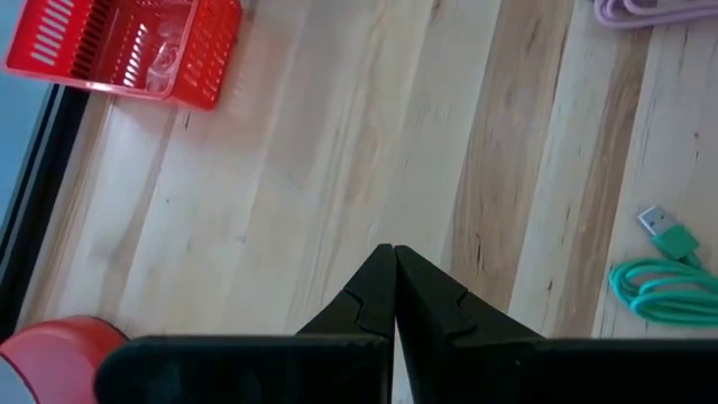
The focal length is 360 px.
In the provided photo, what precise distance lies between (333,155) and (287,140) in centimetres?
3.7

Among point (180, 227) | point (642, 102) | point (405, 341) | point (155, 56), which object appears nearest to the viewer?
point (405, 341)

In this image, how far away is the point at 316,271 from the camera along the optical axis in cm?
24.2

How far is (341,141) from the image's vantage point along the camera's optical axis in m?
0.25

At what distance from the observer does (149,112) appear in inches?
11.68

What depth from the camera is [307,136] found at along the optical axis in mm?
258

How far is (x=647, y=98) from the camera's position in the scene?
208 mm

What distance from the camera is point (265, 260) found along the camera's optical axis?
0.25 metres

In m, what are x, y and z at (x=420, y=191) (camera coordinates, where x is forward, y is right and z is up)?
(0.233, 0.037, 0.009)

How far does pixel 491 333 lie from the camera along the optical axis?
58 mm

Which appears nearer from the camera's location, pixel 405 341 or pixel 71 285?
pixel 405 341

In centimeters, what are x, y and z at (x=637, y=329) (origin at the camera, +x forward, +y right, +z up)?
(19.3, 14.8, -6.6)

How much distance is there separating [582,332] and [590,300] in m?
0.02

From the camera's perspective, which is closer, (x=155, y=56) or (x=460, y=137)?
(x=460, y=137)

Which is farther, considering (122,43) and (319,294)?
(122,43)

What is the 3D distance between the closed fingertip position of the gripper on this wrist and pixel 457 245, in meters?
0.12

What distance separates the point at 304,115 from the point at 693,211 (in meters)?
0.24

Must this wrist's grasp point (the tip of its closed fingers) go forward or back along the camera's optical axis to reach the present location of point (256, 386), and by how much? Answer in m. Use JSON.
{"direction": "back", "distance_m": 0.074}

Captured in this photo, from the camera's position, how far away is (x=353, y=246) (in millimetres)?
238

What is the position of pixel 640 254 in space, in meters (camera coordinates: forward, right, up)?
(0.198, 0.153, -0.027)

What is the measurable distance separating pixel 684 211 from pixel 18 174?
478 millimetres

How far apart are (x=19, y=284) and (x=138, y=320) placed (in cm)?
12.3

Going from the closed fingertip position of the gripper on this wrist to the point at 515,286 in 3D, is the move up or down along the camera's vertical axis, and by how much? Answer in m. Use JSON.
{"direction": "down", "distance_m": 0.028}

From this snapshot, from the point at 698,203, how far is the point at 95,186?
41.7 centimetres

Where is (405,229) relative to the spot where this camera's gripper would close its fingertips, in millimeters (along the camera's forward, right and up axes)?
(122, 18, 4)

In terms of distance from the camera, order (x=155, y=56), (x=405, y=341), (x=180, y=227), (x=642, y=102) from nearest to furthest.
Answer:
(x=405, y=341), (x=642, y=102), (x=180, y=227), (x=155, y=56)

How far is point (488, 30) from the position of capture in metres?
0.24
